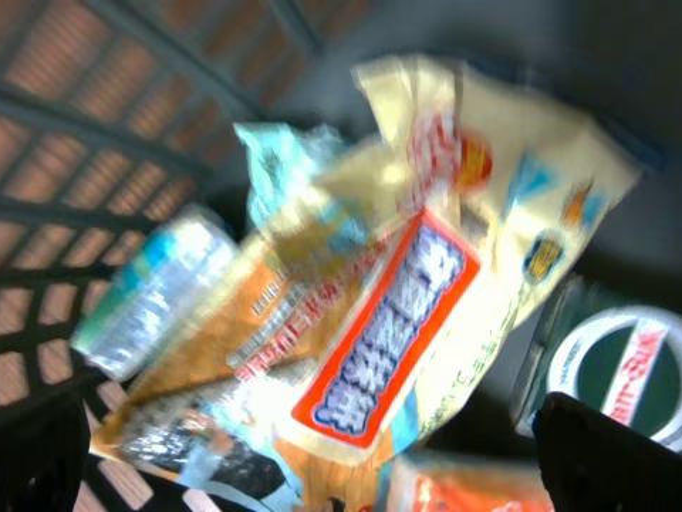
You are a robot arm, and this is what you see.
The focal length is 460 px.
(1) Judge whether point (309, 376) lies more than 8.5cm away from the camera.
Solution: yes
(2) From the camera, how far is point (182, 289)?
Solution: It's about 18.7cm away.
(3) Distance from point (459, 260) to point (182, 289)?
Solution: Around 11.1cm, point to point.
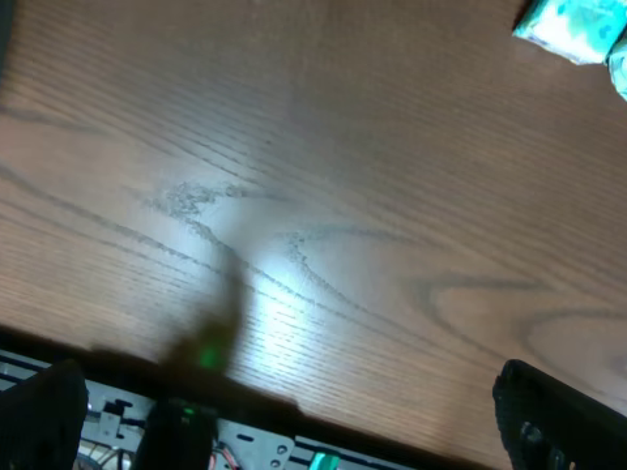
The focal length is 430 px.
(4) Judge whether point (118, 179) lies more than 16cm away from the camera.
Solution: yes
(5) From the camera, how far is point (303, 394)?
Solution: It's about 39.5cm away.
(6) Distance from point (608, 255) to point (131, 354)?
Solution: Around 40.8cm, point to point.
